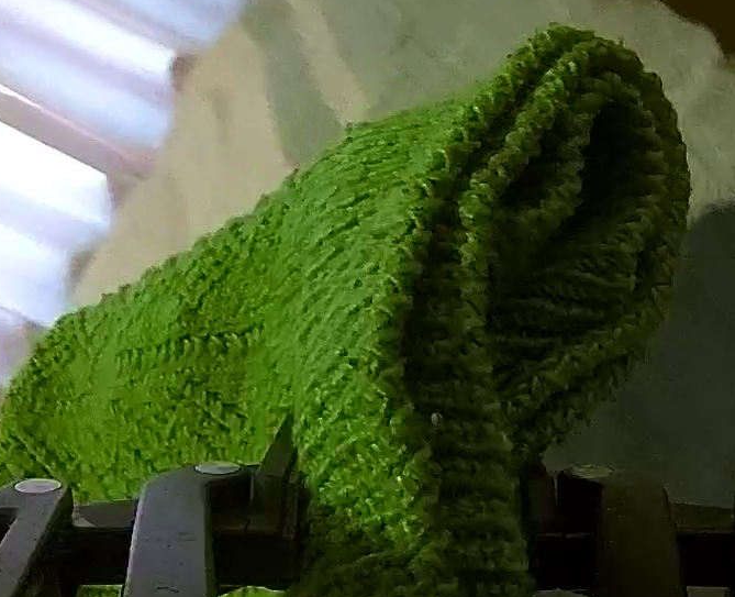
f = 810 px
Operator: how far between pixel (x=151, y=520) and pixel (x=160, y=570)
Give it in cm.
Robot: ~1.1cm
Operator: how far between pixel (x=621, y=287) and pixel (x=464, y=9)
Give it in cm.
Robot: ~54.8cm
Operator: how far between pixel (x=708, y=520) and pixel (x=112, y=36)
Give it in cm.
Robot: ~168.7cm
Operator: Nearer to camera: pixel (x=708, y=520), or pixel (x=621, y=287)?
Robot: pixel (x=708, y=520)
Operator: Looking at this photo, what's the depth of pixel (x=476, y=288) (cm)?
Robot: ~10.9cm
